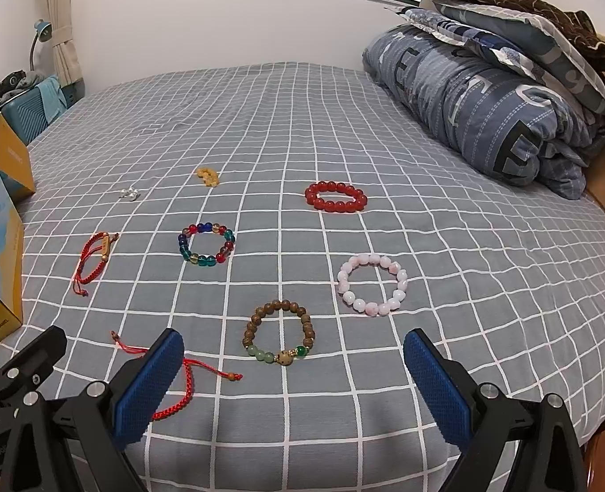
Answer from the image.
I'm trying to tell which is farther from the camera, the surface at (x=412, y=116) or the surface at (x=509, y=166).
=> surface at (x=412, y=116)
When you look at this photo, can you tell me which of the two, the surface at (x=474, y=64) or the surface at (x=323, y=412), is positioned farther away from the camera that took it?
=> surface at (x=474, y=64)
How far is the surface at (x=406, y=235) from where the picture was taken (inches)? No need to be exact.
=> 12
Is the surface at (x=236, y=68) nearer to the point the photo was taken from than the surface at (x=157, y=220)? Return a boolean.
=> False
Between the surface at (x=236, y=68) and the surface at (x=509, y=166), what's the distance (inches)? No need to be exact.
=> 42
